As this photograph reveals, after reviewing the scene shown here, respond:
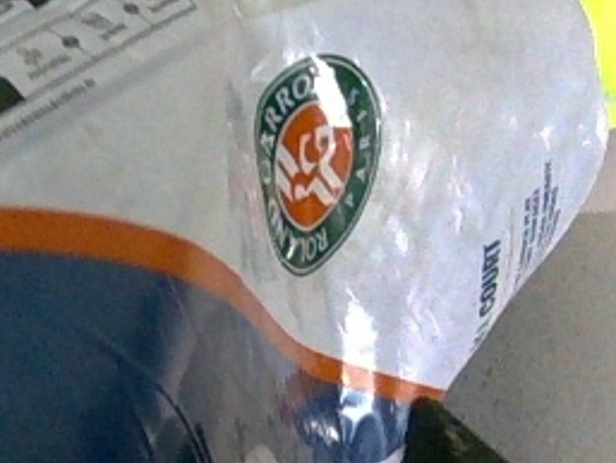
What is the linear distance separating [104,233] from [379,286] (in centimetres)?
5.8

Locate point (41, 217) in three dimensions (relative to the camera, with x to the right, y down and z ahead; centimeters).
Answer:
(-2.2, -0.1, 7.7)

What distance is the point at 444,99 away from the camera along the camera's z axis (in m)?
0.152

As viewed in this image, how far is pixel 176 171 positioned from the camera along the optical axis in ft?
0.304

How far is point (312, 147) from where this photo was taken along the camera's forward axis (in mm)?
120

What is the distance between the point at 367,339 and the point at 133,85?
52 mm

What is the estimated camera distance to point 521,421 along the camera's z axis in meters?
0.399

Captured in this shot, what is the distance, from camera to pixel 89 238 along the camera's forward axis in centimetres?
7.9

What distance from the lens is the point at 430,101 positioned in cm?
14.7

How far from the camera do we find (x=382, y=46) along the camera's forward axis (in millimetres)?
138

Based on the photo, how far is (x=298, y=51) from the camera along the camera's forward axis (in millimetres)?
121

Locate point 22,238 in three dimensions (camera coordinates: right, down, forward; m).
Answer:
(-0.023, 0.001, 0.075)

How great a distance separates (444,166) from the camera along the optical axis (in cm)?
14.8

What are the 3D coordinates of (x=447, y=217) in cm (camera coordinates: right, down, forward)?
(2.0, -0.2, 14.7)

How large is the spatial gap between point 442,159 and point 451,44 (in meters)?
0.021
